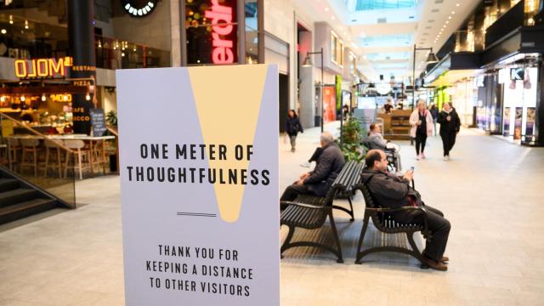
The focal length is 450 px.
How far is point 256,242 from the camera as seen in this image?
67.9 inches

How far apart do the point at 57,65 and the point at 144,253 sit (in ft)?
42.0

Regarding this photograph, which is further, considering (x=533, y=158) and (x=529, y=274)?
(x=533, y=158)

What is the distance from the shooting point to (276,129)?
165 centimetres

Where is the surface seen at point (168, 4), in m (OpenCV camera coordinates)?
(-3.97, -5.71, 17.25)

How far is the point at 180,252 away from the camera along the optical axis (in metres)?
1.83

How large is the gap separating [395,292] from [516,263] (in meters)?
1.60

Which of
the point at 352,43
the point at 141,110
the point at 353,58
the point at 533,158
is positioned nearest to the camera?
the point at 141,110

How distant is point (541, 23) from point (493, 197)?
28.8ft

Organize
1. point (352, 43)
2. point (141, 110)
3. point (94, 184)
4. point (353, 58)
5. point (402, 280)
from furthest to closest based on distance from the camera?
point (353, 58)
point (352, 43)
point (94, 184)
point (402, 280)
point (141, 110)

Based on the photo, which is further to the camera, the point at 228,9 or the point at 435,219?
the point at 228,9

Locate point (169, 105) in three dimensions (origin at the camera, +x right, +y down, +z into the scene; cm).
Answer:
(-41, -19, 177)

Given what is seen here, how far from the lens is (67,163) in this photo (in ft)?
26.6

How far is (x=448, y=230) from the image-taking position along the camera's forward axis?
179 inches

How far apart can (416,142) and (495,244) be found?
8.31 meters

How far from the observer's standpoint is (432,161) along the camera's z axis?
12555mm

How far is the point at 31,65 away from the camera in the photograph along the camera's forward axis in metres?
13.3

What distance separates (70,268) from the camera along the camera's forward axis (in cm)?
481

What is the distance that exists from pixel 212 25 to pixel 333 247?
12.7m

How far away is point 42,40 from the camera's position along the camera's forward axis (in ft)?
51.8

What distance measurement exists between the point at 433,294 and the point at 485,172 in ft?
24.8

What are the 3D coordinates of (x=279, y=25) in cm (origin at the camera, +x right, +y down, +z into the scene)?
(34, -603, 2114)

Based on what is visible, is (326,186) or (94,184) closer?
(326,186)
